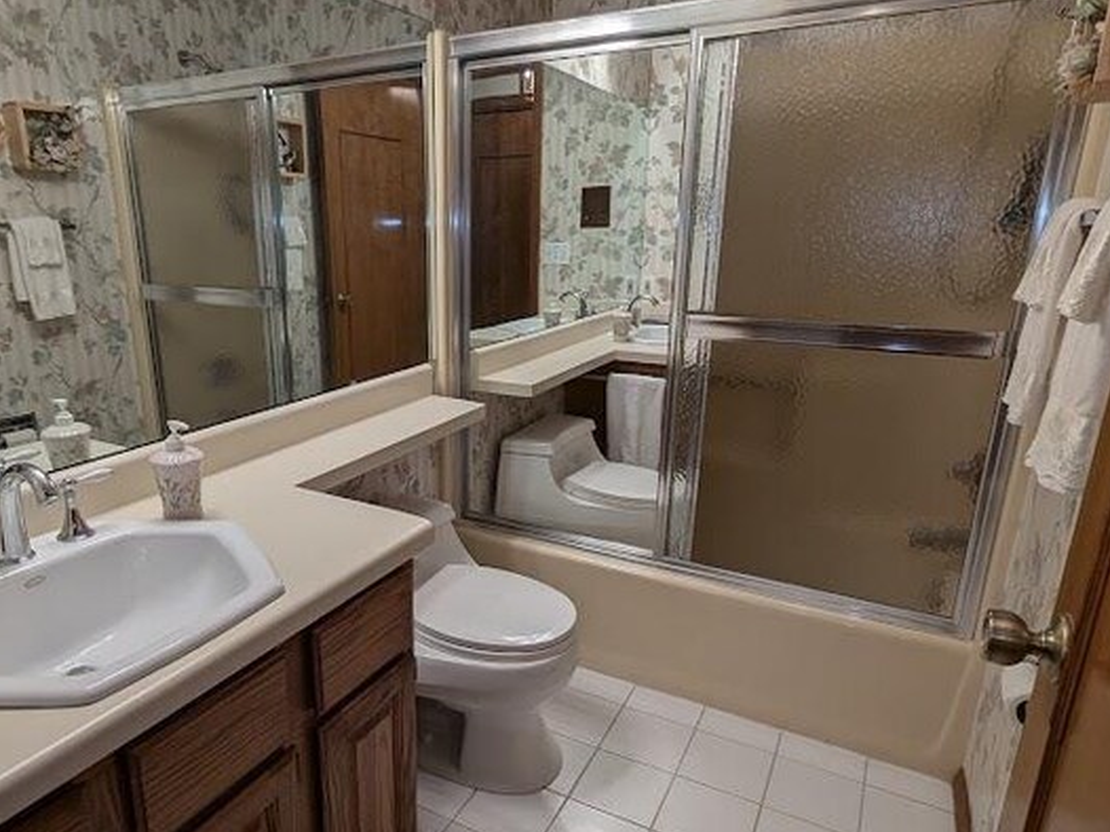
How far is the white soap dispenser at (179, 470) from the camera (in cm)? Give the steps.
Opposite edges: (175, 420), (174, 521)
Actual size ≈ 17.7 cm
Size in pixels = √((175 - 174)² + (521 - 420)²) = 101 px
Focal length ≈ 750 px
Distance from the camera = focal length × actual size / size in pixels = 750 × 17.7 / 101 = 131.4 cm
